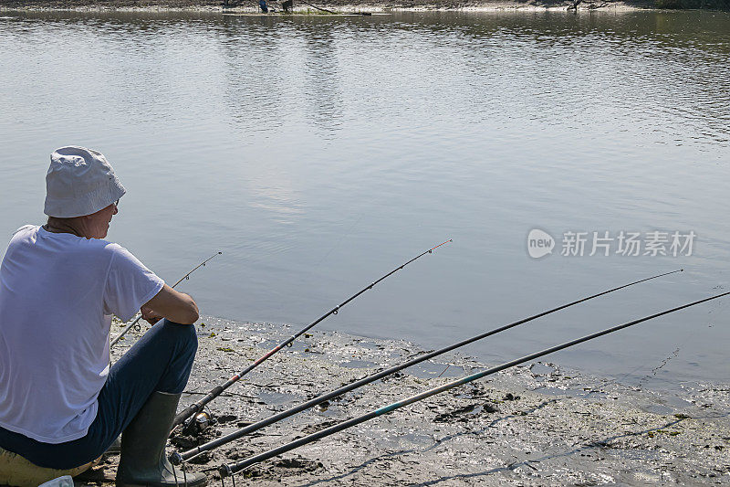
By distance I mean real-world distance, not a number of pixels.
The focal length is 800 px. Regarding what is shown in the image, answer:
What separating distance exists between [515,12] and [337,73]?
62.7 feet

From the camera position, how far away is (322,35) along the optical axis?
27.0 metres

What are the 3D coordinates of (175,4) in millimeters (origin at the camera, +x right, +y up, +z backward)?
(-9724, 12278, -41219)

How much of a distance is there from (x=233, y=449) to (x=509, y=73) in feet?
50.8

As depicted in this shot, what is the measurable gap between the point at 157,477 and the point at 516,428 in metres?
1.66

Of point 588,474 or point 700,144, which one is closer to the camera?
point 588,474

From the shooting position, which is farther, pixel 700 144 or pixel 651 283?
pixel 700 144

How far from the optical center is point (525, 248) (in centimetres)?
686

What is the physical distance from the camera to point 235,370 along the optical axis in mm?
4195

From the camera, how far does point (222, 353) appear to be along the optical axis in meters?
4.50

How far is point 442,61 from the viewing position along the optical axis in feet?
66.0

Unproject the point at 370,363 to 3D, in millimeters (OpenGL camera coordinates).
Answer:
(33, -672, -4512)

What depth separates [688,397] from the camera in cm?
416

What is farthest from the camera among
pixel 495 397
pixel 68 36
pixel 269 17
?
pixel 269 17

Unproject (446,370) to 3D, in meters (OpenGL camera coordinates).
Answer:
(0.45, -0.70, -4.41)

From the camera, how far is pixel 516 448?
342cm

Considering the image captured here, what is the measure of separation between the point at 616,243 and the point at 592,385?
112 inches

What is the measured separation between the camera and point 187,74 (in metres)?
18.3

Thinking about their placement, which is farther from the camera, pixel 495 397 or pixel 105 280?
pixel 495 397

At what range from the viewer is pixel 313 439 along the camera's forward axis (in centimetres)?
277

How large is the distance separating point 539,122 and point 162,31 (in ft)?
69.3

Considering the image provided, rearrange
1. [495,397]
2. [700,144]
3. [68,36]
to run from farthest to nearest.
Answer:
[68,36] → [700,144] → [495,397]

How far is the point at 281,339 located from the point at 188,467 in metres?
1.93
